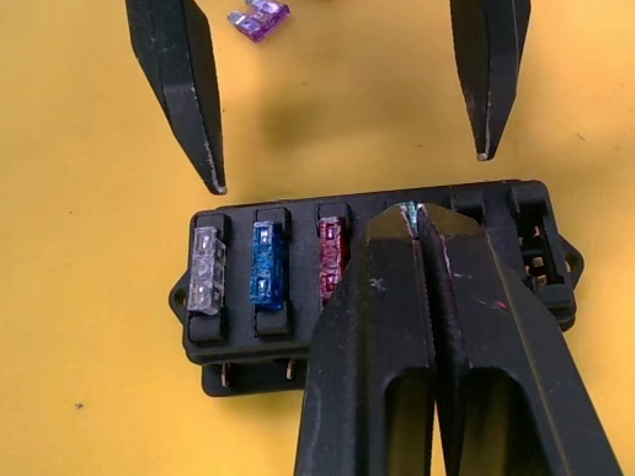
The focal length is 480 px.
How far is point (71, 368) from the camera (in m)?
0.128
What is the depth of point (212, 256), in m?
0.112
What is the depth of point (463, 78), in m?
0.136
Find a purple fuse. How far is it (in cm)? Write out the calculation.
Position in the image: (265, 14)
Endpoints: (240, 31), (273, 0)
Span in pixels = sqrt((273 - 240)**2 + (31 - 0)**2) = 45 px
Real span ~ 1.7 cm
Depth = focal length * real span / span in pixels = 480 * 1.7 / 45 = 18.1 cm
